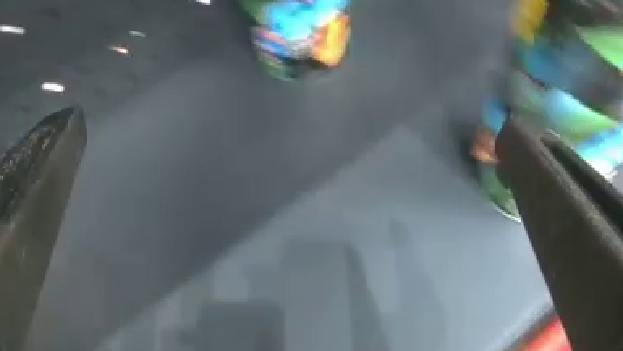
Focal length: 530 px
Operator: Give me the depth of the spot at [271, 143]. I need it in inches. Tell me briefly.
Robot: About 14.3 inches from the camera.
Operator: What is the depth value of the spot at [93, 262], in inches? Tell me briefly.
Robot: Looks like 12.9 inches.
Operator: What's the camera's distance to the spot at [89, 0], in inches? Answer in a sentence.
Robot: I'd estimate 12.4 inches.
Operator: Quick one: depth of the spot at [581, 78], in inches? Tell me briefly.
Robot: Close to 8.4 inches.
Operator: Say the depth of the spot at [84, 88]. I need it in inches. Answer in a sentence.
Robot: The depth is 13.9 inches.
Operator: How long would a straight line from the spot at [271, 143] to the spot at [233, 75] be, in inches? Tell me briefly.
Robot: Around 2.8 inches, point to point.
Operator: Work out how far the spot at [93, 262] is from the spot at [89, 0]. I need it in inches. Tell me briefly.
Robot: Around 6.5 inches, point to point.
